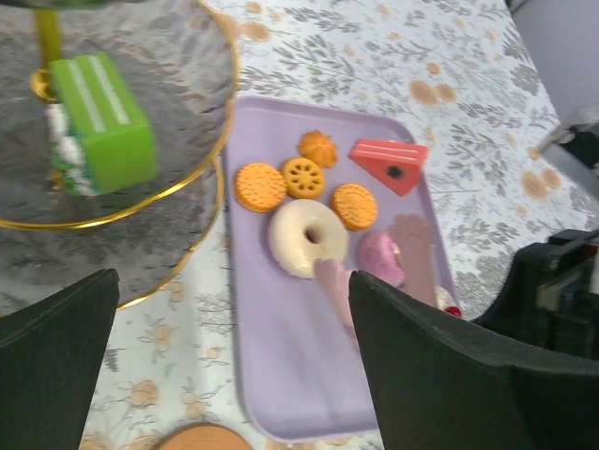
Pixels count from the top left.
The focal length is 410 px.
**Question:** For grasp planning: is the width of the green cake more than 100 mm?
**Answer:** no

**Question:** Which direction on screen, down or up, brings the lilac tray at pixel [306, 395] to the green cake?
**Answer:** up

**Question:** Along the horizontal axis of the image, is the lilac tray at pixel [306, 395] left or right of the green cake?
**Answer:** right

